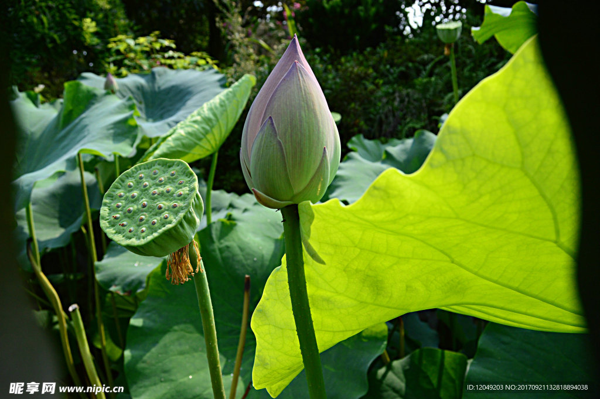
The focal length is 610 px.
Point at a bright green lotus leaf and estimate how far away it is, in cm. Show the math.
Position in the image: (446, 230)
Opposite edges: (254, 369), (570, 144)
Size in the image = sqrt((570 - 254)^2 + (369 - 144)^2) = 388 px
Actual size: about 28.0 cm
Distance = focal length * actual size / size in the image = 610 * 28.0 / 388 = 44.0 cm
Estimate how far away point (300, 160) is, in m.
0.44
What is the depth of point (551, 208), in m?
0.40
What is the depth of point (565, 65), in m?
0.27
